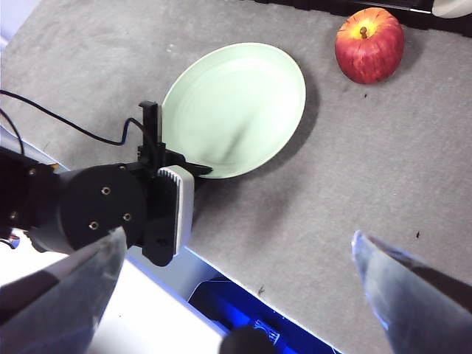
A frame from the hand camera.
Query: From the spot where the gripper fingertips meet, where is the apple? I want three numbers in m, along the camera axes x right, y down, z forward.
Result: [0.129, -0.165, 0.203]
